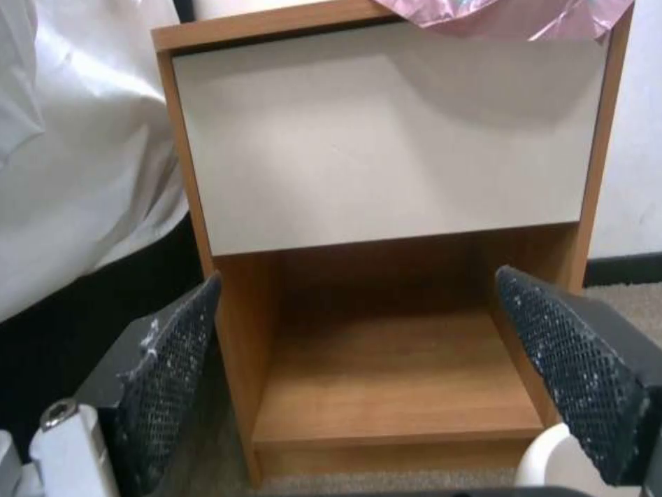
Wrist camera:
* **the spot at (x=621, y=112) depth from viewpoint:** 24 inches.
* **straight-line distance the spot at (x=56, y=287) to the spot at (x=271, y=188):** 7 inches.
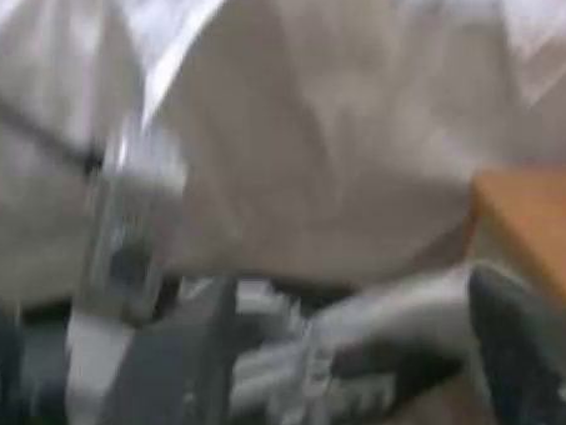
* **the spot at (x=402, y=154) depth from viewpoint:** 23 inches.
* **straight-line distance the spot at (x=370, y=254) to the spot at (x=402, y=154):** 3 inches.
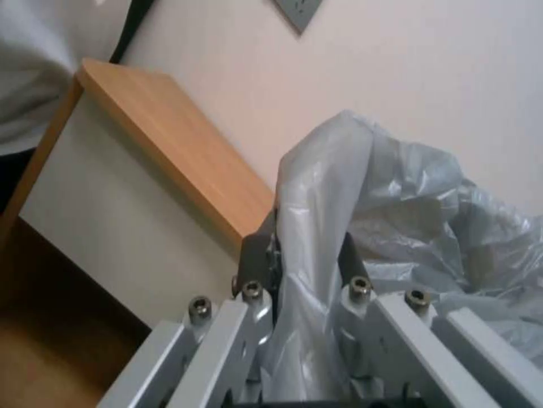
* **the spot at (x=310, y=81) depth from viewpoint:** 24 inches.
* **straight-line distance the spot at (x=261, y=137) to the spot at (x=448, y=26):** 17 inches.
